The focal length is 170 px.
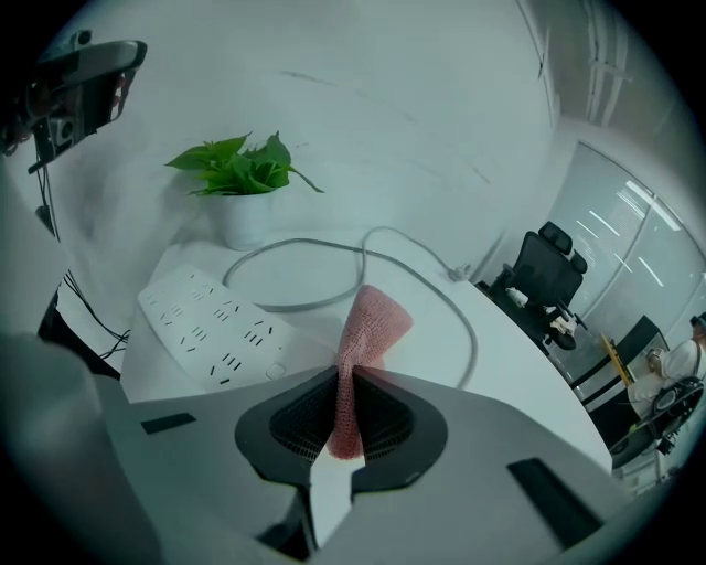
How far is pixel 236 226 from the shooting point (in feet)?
0.730

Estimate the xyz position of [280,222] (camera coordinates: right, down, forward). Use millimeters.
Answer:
(-160, -134, 343)

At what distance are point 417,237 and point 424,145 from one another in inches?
13.82

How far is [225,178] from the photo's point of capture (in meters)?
0.167

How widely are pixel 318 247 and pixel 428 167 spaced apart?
0.448 metres

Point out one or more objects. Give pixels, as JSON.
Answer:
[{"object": "cloth", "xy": [370, 323]}]

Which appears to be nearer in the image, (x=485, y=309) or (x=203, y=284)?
(x=203, y=284)

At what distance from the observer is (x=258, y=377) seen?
0.102 m

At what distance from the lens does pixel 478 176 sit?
1.919 ft

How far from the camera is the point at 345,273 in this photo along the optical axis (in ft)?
0.906

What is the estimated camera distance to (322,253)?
308 millimetres

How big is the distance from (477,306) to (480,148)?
2.285 feet

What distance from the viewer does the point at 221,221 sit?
27.1cm

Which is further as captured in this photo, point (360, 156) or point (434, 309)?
point (360, 156)

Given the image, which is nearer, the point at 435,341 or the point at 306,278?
the point at 435,341

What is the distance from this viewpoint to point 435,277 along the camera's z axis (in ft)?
1.093

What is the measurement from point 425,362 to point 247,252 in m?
0.317

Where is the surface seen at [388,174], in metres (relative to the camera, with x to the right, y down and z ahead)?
(0.098, -0.293, 0.403)
